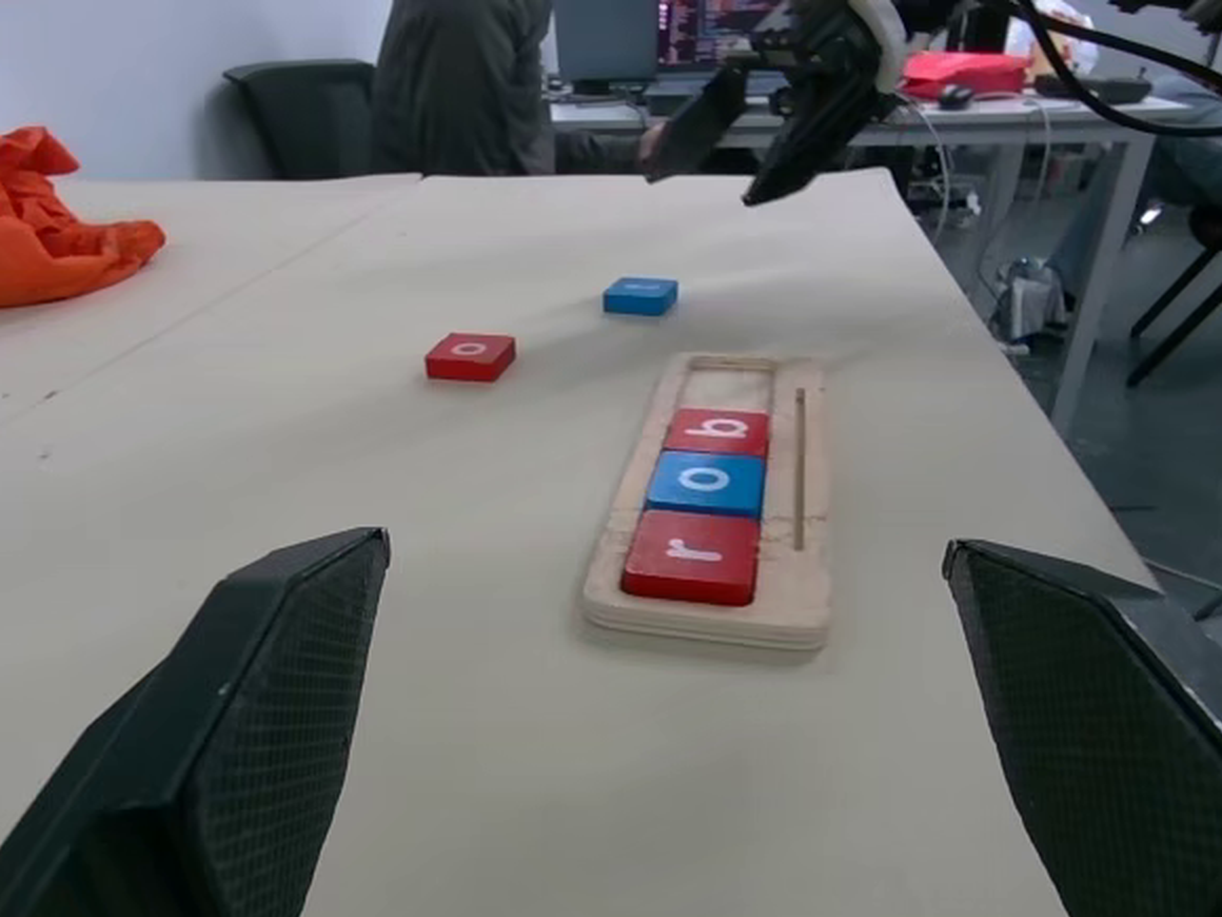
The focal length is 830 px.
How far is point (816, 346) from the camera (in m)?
0.343
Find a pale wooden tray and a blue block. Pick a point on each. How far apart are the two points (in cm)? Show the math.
Pale wooden tray: pixel (789, 612), depth ≈ 18.5 cm
Blue block: pixel (690, 483), depth ≈ 22.8 cm
Offset across the image ≈ 3.5 cm
Depth offset = 22.8 − 18.5 = 4.3 cm
Distance = √(offset across the image² + depth offset²) = √(3.5² + 4.3²) = 5.5 cm
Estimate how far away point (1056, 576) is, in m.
0.081
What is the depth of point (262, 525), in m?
0.235
